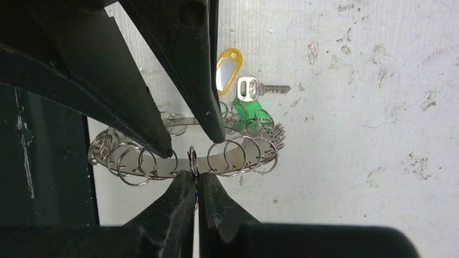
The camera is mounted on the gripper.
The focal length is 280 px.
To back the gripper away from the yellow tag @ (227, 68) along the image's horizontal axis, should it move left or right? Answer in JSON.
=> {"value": "left"}
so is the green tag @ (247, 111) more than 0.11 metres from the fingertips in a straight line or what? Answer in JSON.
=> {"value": true}
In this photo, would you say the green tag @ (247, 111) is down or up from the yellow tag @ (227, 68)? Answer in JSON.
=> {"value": "down"}
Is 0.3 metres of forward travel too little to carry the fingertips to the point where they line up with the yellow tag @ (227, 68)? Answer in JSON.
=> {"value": false}
